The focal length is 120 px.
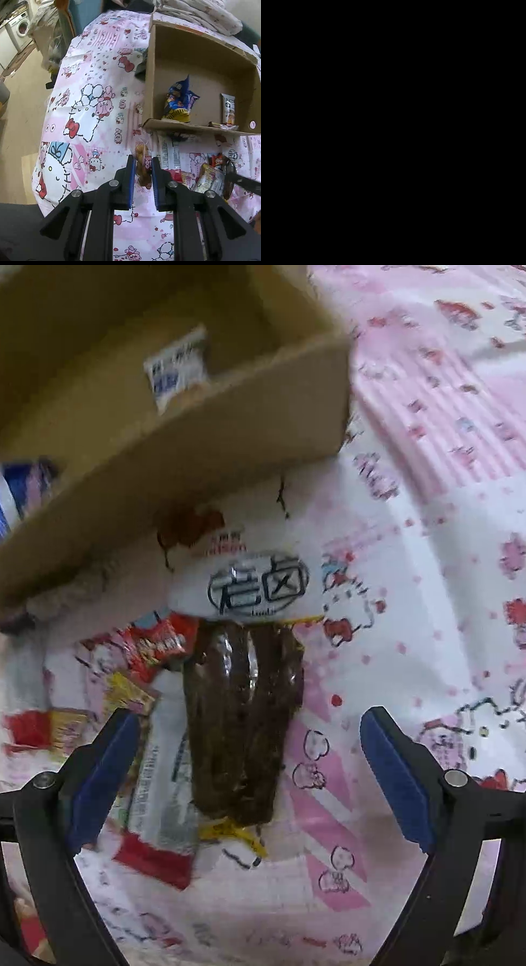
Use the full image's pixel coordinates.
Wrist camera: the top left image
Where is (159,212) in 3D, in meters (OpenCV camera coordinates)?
(0.045, 0.141, 0.173)

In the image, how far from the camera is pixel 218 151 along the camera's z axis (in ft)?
0.735

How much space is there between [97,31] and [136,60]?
0.770 feet

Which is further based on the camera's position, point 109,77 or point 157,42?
point 109,77

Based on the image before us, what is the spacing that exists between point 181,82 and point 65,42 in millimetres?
507

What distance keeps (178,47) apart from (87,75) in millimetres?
230

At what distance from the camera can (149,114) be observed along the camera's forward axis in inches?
6.07

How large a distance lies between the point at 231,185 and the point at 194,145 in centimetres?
12.8

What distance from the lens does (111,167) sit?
0.206m

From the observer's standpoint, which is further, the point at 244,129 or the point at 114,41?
the point at 114,41

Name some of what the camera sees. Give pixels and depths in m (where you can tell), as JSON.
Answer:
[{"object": "red label", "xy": [147, 161], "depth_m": 0.112}, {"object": "open cardboard box", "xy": [152, 80], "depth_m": 0.149}, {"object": "washing machine", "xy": [20, 30]}, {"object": "small white packet", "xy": [228, 108], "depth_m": 0.230}, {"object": "blue bag", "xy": [179, 102], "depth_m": 0.201}]

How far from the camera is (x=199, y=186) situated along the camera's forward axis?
186mm

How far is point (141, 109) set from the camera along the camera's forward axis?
25.3 centimetres

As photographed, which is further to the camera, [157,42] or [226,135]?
[226,135]

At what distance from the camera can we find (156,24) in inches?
6.20

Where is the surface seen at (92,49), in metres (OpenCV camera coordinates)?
(-0.128, -0.256, 0.323)

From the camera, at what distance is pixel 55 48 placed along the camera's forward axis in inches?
16.64

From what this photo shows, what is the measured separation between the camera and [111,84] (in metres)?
0.273
